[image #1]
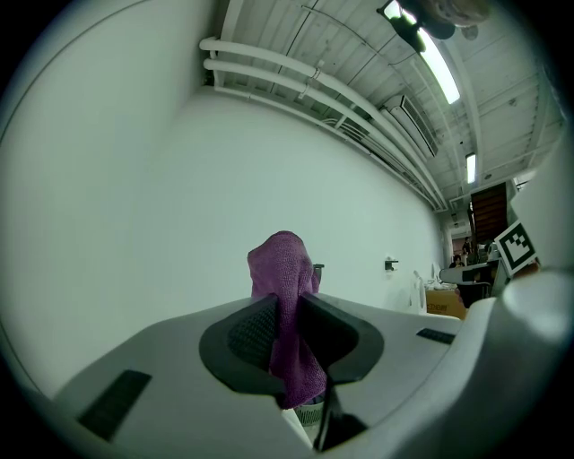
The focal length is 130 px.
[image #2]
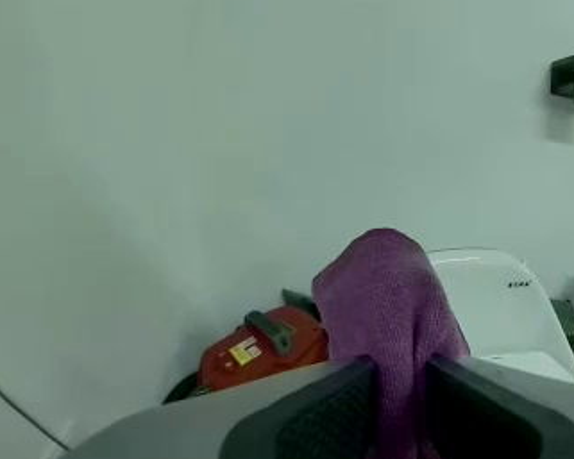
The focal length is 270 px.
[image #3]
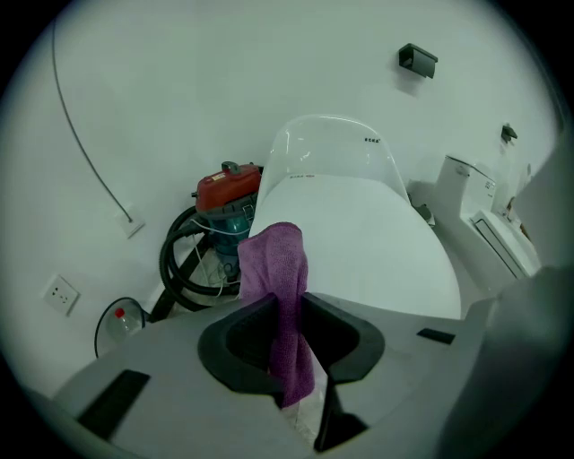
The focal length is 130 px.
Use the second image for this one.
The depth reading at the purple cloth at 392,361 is 3.5 inches.
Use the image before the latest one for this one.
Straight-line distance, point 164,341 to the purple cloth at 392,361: 30.7 inches.
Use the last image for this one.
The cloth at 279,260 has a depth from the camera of 4.1 inches.
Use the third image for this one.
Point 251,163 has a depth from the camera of 29.0 inches.
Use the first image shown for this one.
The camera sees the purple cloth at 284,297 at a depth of 4.0 inches.
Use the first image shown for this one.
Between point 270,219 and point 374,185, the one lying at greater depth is point 374,185.
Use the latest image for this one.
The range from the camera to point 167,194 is 20.7 inches.
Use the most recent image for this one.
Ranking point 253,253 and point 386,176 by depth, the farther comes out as point 386,176.
